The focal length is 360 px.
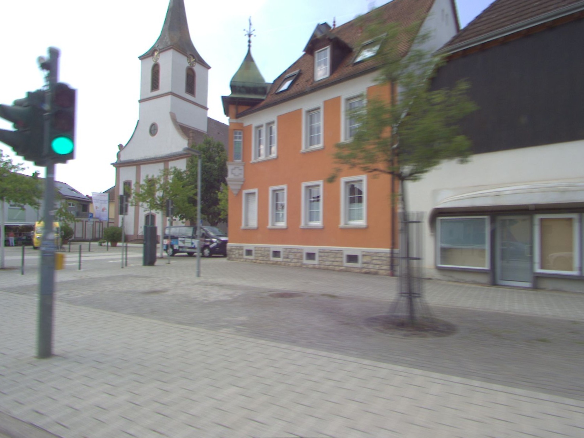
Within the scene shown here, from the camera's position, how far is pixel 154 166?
166 feet

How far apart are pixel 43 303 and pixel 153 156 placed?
1835 inches

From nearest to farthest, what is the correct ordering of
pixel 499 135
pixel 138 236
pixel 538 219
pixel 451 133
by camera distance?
1. pixel 451 133
2. pixel 538 219
3. pixel 499 135
4. pixel 138 236

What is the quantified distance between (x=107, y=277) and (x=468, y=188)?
11.9 m

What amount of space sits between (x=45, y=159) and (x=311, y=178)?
40.8ft

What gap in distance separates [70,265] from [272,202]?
977cm

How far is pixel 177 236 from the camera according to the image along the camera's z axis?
78.0ft

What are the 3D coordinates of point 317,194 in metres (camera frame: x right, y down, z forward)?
(1.30, -1.22, 18.51)

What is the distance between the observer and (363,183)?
47.0ft

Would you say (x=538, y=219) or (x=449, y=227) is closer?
(x=538, y=219)

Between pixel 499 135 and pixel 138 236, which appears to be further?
pixel 138 236

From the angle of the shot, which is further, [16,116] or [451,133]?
[451,133]

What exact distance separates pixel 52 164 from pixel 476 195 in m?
10.6

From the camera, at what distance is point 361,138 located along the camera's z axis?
5.67 meters

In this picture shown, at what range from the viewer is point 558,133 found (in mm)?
9847

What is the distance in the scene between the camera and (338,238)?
48.9ft

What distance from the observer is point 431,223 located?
39.9 ft

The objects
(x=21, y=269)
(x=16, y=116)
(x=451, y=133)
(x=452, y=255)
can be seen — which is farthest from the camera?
(x=21, y=269)

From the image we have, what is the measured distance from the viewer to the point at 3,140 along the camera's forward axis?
402 centimetres

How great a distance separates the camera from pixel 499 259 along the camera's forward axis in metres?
11.0

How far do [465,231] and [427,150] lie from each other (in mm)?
7100

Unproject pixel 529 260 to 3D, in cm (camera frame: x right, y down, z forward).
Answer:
(702, 119, 1048)

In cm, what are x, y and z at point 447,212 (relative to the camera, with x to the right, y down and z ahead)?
(515, -20, 1184)
